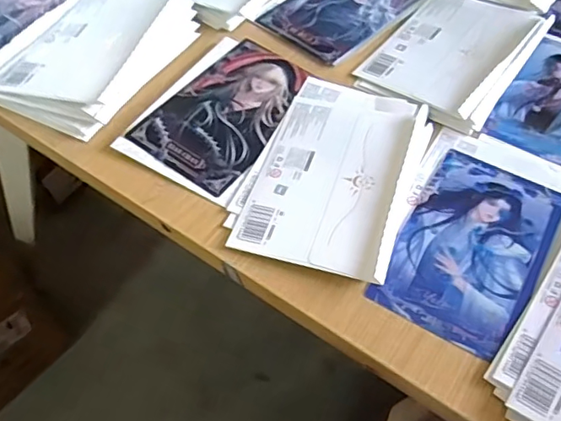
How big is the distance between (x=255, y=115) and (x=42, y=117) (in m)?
0.192

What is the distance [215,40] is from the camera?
57.6 cm

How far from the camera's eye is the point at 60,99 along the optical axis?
50.6cm

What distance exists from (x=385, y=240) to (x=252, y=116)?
18.1 cm

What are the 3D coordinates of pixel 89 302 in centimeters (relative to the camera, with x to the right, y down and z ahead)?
(-42.5, 20.5, 123.6)

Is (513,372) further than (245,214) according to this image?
No

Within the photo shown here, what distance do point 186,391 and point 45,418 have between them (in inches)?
10.49

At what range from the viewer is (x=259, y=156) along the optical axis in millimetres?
482

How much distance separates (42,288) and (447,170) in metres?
1.017

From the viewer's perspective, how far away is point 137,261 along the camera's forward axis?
1.314m

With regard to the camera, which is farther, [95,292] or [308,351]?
[95,292]

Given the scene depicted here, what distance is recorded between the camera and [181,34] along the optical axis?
566mm

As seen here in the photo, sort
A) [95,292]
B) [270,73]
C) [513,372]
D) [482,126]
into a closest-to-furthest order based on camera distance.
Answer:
[513,372], [482,126], [270,73], [95,292]

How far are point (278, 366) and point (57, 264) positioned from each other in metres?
0.564

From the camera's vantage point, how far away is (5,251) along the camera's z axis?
1220 mm

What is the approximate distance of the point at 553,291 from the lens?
393mm

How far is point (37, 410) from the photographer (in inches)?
42.18

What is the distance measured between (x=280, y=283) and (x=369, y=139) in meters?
0.157

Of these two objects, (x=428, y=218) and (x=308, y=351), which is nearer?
(x=428, y=218)

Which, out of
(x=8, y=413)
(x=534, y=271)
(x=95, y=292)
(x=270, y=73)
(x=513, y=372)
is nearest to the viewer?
(x=513, y=372)

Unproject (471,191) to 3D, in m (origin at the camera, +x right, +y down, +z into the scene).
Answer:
(0.165, -0.017, 0.454)

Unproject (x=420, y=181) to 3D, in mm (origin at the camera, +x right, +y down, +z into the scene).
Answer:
(123, -25, 467)

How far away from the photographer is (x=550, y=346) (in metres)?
0.364
